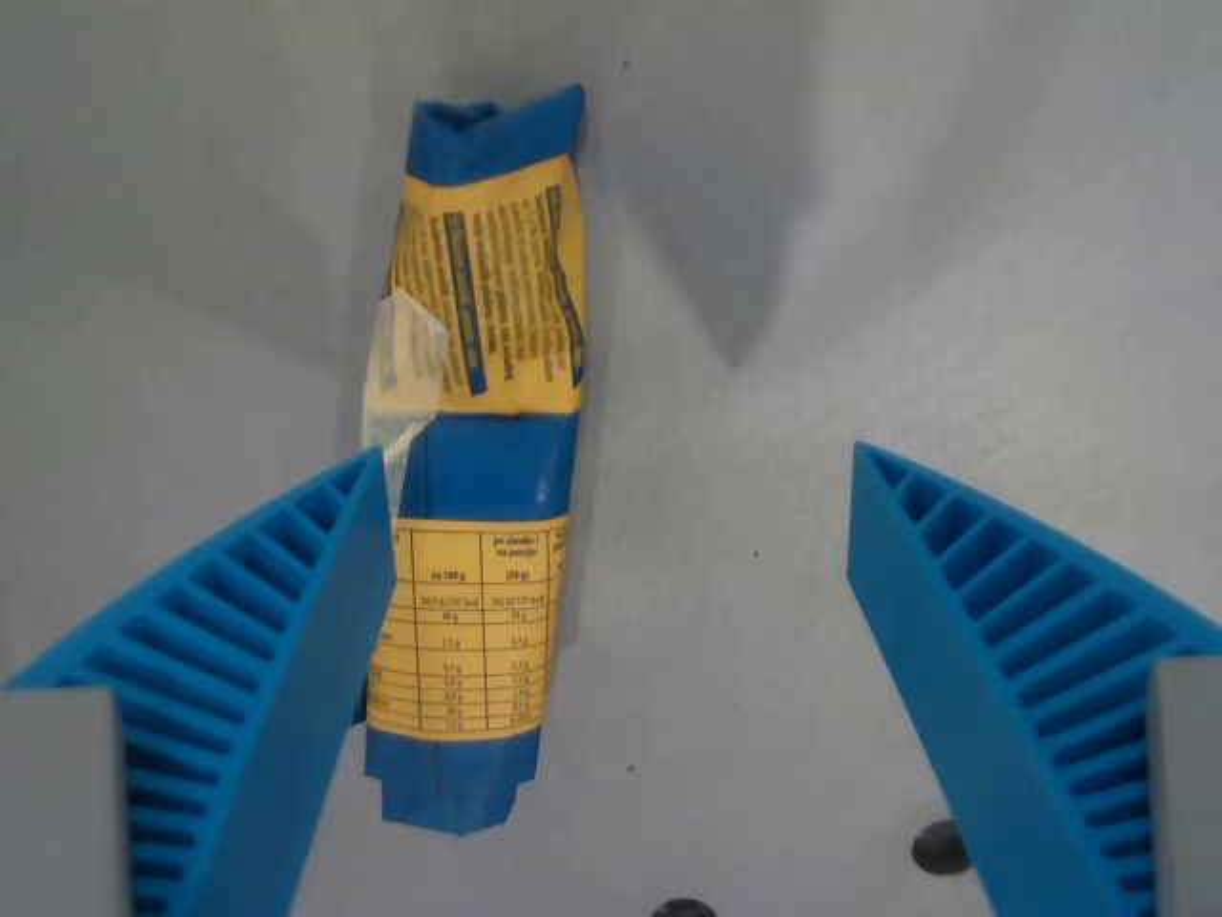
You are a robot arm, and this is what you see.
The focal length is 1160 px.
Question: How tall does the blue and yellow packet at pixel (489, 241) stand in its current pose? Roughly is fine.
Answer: Approximately 35 millimetres

